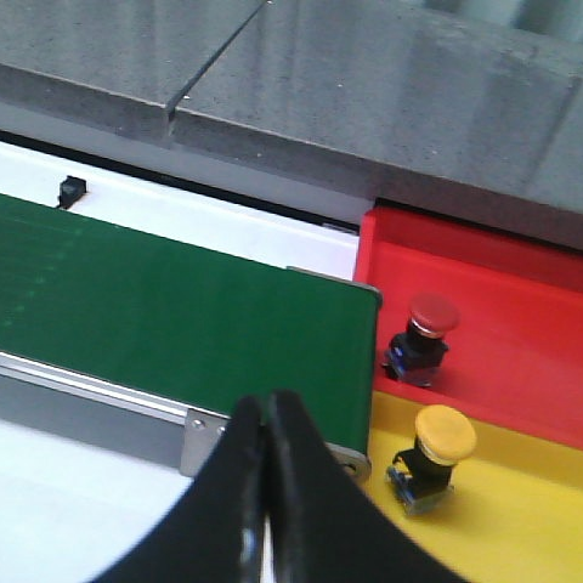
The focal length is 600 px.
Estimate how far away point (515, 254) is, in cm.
61.0
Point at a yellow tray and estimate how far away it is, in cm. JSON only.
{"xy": [541, 510], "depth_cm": 42.2}
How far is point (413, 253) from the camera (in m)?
0.630
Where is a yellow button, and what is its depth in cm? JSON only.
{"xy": [443, 430], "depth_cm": 36.8}
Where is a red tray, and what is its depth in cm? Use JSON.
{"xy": [552, 357], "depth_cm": 54.3}
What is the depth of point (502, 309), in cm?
58.4
